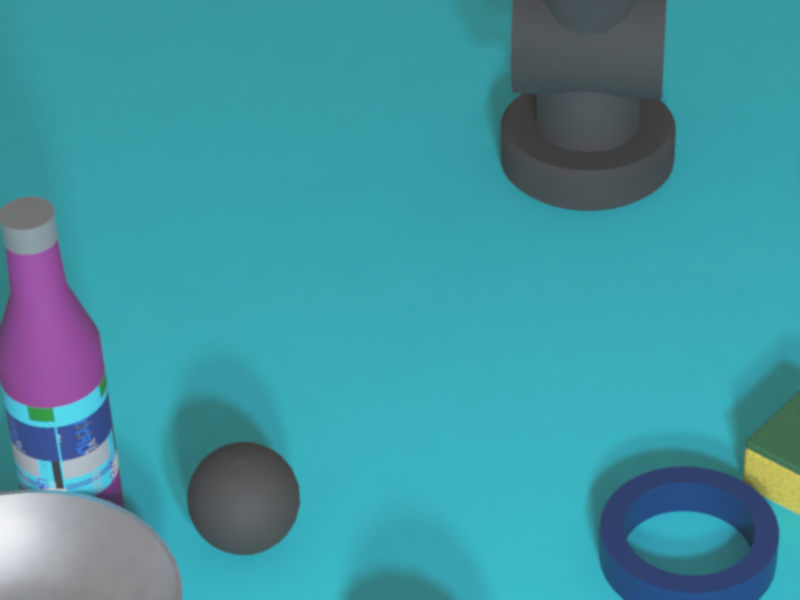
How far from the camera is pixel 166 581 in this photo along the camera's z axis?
4.410ft

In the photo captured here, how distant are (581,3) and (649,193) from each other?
16.7 cm

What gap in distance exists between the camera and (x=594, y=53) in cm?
159.5

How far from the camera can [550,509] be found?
4.719ft

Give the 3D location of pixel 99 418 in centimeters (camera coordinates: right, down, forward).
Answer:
(-17.3, 6.8, 137.5)

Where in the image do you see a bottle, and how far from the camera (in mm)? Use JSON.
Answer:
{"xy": [52, 366], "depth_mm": 1334}

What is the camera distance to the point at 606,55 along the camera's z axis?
1.595m

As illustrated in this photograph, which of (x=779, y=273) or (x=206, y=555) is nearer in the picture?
(x=206, y=555)

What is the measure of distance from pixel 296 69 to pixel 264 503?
525 millimetres

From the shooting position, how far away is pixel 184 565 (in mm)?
1411

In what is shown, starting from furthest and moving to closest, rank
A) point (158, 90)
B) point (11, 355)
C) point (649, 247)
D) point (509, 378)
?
1. point (158, 90)
2. point (649, 247)
3. point (509, 378)
4. point (11, 355)

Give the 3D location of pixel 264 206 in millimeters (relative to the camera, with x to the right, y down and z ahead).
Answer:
(-95, -66, 1680)

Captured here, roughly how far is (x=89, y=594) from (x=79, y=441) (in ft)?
0.295

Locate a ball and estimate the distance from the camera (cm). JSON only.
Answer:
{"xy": [243, 498], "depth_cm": 137.2}

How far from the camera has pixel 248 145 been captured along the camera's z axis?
68.38 inches

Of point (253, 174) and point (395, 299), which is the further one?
point (253, 174)

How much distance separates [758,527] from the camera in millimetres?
1388

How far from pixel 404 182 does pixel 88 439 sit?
40.5 centimetres

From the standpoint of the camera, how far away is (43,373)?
1.334 metres
